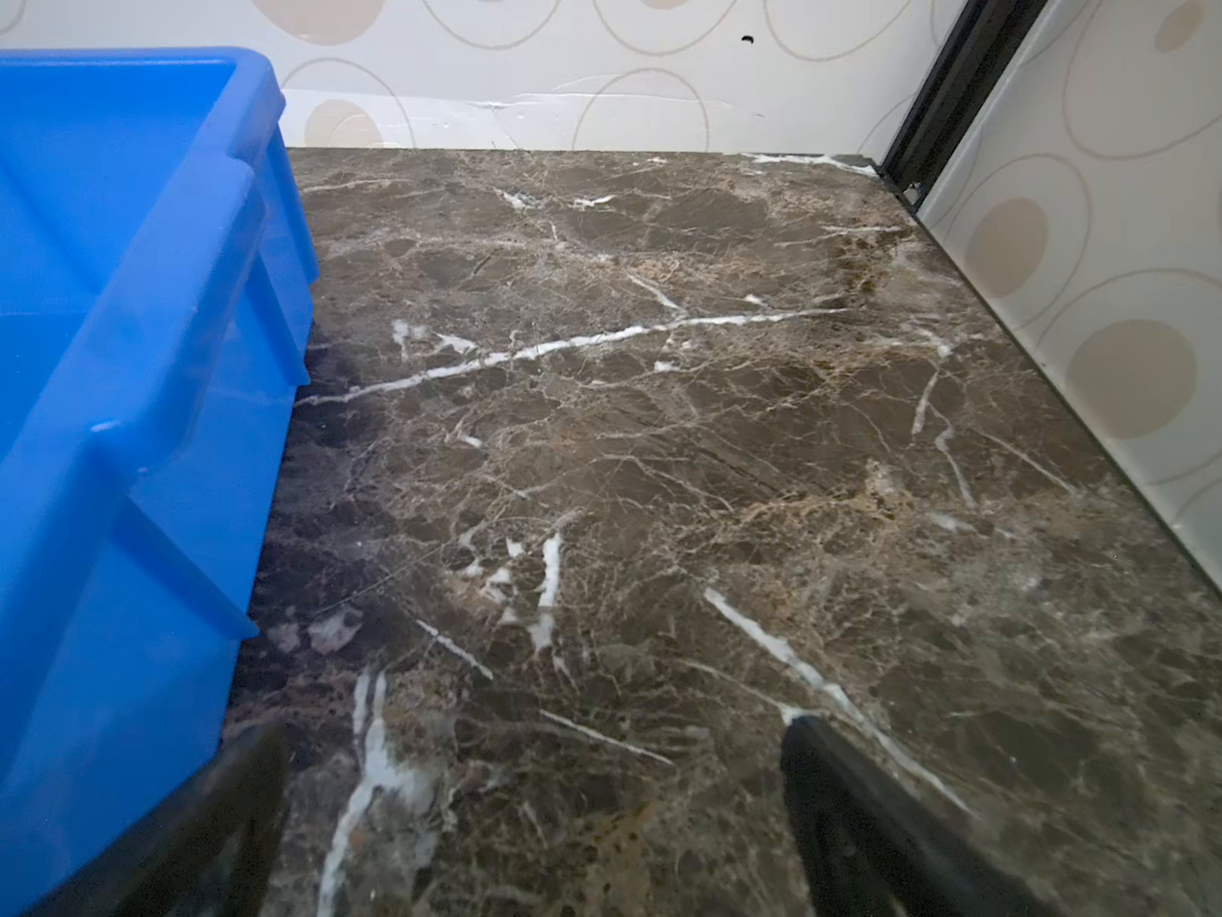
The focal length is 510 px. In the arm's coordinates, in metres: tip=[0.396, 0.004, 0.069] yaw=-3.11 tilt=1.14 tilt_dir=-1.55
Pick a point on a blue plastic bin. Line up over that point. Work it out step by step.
Blue plastic bin: at (59, 262)
Where the gripper would land: (527, 795)
Offset right in the picture ~ -0.199 m
Offset up in the picture ~ 0.178 m
Picture right, in the arm's axes = (cos(yaw), sin(yaw)) = (cos(-3.11), sin(-3.11)) = (-1.000, -0.032)
Picture up, in the arm's axes = (-sin(yaw), cos(yaw)) = (0.032, -1.000)
Move = offset right * picture right + offset up * picture up = -0.199 * (-1.000, -0.032) + 0.178 * (0.032, -1.000) = (0.205, -0.172) m
New position = tip + move = (0.396, 0.004) + (0.205, -0.172) = (0.601, -0.168) m
Length of the move = sqrt(0.205**2 + (-0.172)**2) = 0.268 m
Lined up before moving (within 0.02 m)? 0.268 >= 0.02, so no
